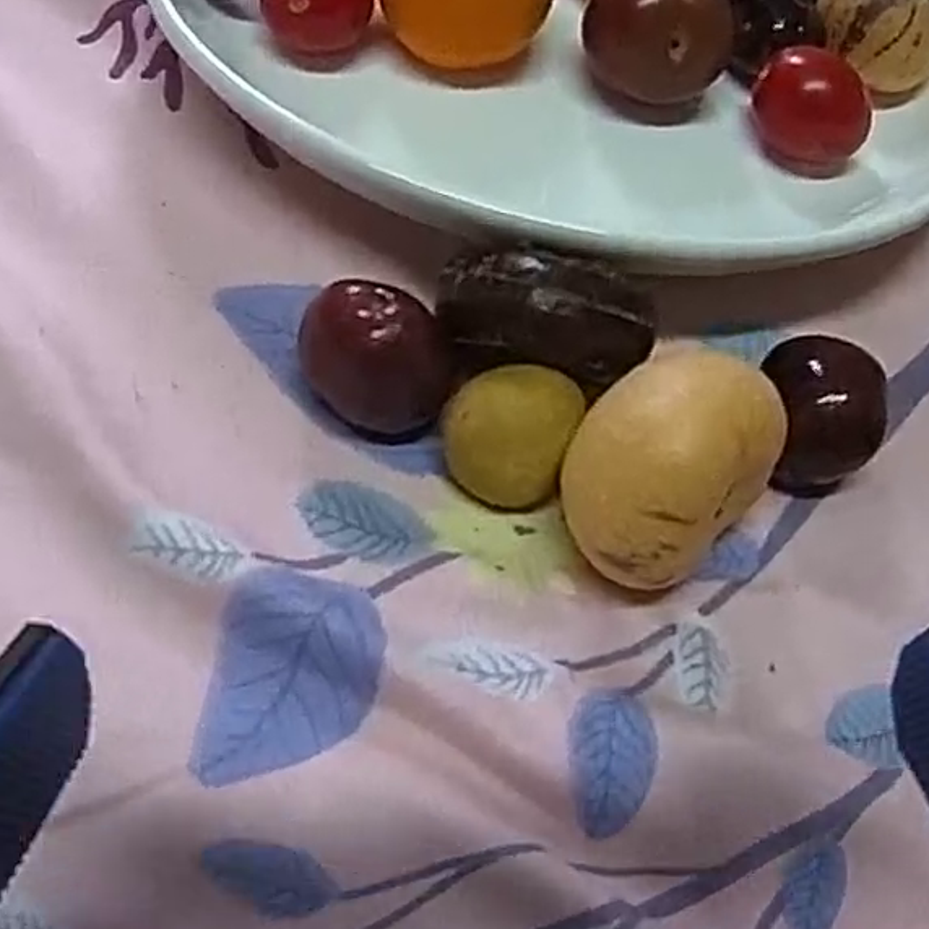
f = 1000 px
(1) If the image's left-right axis were reversed, which side of the small green-yellow fruit located at (514, 434) would the yellow pear-like fruit located at (666, 465) be on: left or right?
Solution: Left
(2) If the image is read out row by row starting from the top, is the yellow pear-like fruit located at (666, 465) reached after the dark brown fruit located at (544, 311)?
Solution: Yes
(3) If the photo were mistakenly rotated 180 degrees and then flipped left-to-right, which side of centre would the yellow pear-like fruit located at (666, 465) be on, left or right?
Solution: Right
